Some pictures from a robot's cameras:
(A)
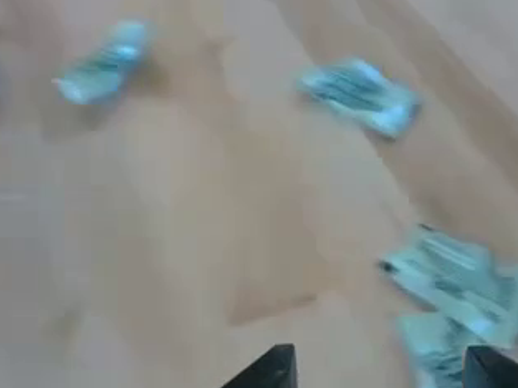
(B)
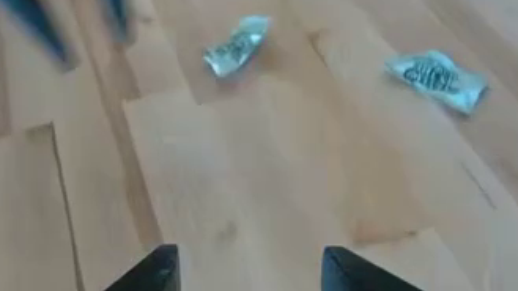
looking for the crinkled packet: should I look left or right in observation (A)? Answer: right
